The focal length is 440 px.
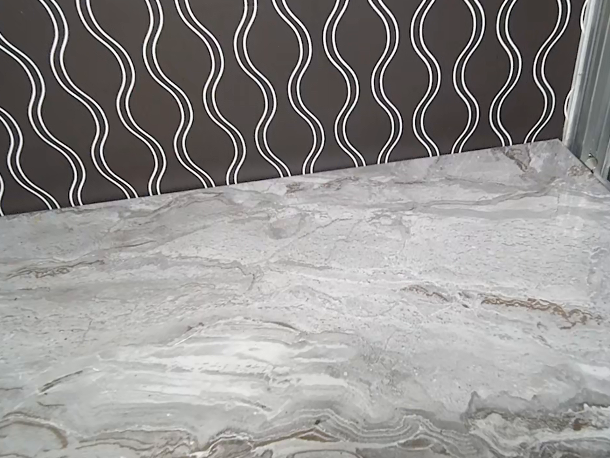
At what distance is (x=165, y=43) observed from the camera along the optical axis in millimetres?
439

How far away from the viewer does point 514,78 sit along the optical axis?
1.393 ft

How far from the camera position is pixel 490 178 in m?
0.380

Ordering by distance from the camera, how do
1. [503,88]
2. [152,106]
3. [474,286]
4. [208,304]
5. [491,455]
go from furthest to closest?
1. [152,106]
2. [503,88]
3. [208,304]
4. [474,286]
5. [491,455]

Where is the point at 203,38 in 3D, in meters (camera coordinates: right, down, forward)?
(-0.084, -0.156, 0.434)

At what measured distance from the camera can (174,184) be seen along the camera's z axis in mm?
503

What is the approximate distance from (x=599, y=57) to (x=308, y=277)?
34.4 cm

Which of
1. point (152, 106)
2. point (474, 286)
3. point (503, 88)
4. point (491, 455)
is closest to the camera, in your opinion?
point (491, 455)

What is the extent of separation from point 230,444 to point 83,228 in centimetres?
27.5

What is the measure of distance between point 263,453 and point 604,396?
177 millimetres

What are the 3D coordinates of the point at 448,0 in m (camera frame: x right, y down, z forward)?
(0.132, -0.191, 0.400)

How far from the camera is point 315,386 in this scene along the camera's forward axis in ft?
0.798

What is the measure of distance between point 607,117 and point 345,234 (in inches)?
11.74

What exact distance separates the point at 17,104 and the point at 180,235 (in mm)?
207

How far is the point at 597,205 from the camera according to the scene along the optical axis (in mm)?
319

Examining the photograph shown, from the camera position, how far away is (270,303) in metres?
0.306

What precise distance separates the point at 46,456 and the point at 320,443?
14.4 cm

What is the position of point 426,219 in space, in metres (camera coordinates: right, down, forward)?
(0.100, -0.007, 0.349)

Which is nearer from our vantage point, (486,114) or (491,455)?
(491,455)

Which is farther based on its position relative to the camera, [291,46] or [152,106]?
[152,106]

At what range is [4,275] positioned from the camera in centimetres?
39.4

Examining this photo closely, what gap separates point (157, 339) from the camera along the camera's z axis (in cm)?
30.0
